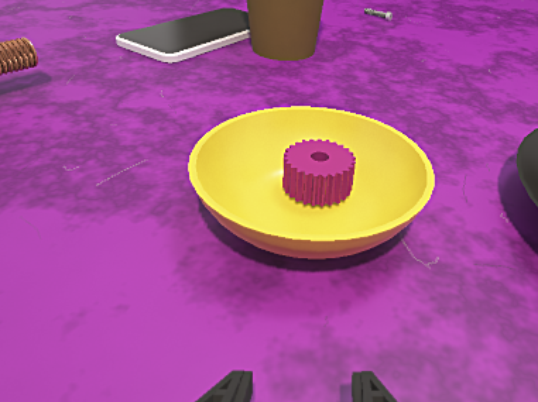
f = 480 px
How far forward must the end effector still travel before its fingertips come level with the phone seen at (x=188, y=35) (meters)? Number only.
0.300

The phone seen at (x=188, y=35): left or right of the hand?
left

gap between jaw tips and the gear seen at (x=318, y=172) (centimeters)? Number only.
10.4

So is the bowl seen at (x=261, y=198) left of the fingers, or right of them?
left

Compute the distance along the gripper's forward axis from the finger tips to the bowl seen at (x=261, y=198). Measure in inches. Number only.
4.2

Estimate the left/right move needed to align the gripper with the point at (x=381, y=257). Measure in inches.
right: 1.1

